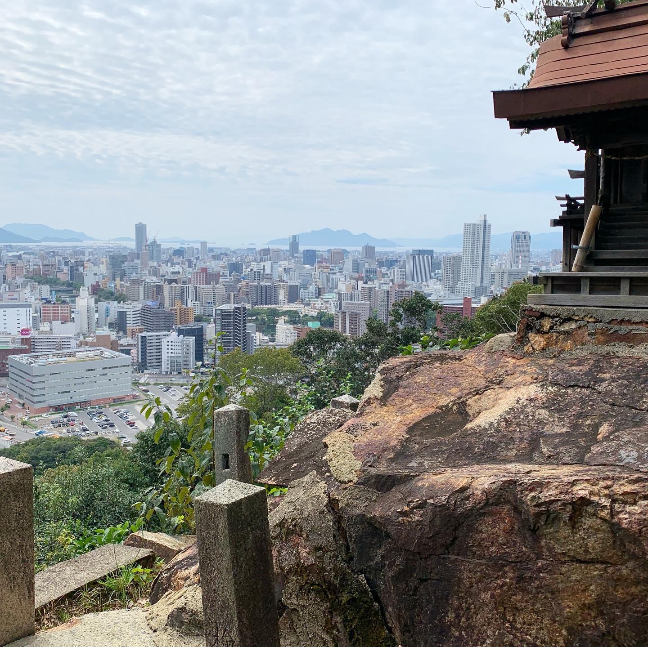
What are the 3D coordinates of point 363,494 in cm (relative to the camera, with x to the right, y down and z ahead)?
(13, 57, 209)

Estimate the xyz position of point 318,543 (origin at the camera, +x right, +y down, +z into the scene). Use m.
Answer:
(-0.02, 0.75, 2.13)

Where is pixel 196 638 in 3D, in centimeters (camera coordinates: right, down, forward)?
(-47, 116, 230)

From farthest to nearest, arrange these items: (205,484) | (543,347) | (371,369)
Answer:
(371,369) > (205,484) > (543,347)

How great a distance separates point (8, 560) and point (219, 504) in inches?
40.0

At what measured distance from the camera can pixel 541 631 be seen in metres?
1.73

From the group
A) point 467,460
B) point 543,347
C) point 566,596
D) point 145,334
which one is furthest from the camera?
point 145,334

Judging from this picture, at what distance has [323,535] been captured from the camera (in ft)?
7.00

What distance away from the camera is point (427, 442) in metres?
2.30

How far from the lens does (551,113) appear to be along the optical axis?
3617 millimetres

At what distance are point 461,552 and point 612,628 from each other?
0.42 metres

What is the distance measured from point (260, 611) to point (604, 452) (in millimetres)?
1161

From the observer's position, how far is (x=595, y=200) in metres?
4.29

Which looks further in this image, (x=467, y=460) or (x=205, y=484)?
(x=205, y=484)

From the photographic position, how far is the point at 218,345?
4.25m

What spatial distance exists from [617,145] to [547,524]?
9.99ft

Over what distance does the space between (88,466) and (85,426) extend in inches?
1510

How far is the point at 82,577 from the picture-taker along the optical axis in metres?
3.10

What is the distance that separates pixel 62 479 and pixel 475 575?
11721 millimetres

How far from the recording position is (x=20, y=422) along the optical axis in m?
48.8

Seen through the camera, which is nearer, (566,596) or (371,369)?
(566,596)

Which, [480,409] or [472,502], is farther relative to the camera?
[480,409]

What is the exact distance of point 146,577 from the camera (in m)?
3.09
